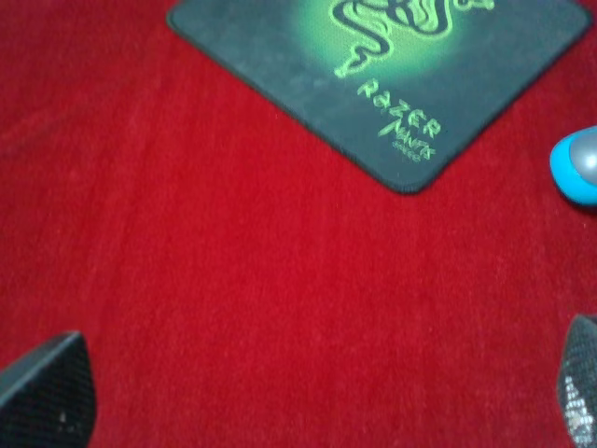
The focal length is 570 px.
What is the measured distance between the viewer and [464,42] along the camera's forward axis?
46.2 cm

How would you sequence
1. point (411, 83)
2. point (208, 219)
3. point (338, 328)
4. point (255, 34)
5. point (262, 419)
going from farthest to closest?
point (255, 34), point (411, 83), point (208, 219), point (338, 328), point (262, 419)

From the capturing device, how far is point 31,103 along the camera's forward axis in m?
0.46

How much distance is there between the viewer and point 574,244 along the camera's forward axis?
37.6 centimetres

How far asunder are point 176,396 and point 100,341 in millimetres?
62

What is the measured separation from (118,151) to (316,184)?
152 millimetres

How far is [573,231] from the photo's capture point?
0.38 metres

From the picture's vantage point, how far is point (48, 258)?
1.270ft

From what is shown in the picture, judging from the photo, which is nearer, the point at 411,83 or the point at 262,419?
the point at 262,419

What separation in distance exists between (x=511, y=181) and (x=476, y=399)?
6.13 inches

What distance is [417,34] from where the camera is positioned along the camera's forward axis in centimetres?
46.9

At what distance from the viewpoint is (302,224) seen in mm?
391

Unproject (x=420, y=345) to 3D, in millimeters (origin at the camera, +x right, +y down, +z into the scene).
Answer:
(75, 76, 348)

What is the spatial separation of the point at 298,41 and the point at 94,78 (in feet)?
0.56

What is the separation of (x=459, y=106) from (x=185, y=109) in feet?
0.69

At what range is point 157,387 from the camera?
34.3cm

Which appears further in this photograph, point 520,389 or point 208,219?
point 208,219

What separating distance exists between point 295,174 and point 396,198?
0.07 metres

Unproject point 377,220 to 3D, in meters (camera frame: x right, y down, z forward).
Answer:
(0.055, 0.000, 0.390)

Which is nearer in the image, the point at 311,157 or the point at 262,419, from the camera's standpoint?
the point at 262,419

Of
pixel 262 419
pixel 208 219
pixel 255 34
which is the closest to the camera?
pixel 262 419

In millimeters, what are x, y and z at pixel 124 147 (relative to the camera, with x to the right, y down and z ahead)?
(-131, -56, 430)

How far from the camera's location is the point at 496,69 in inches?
17.63
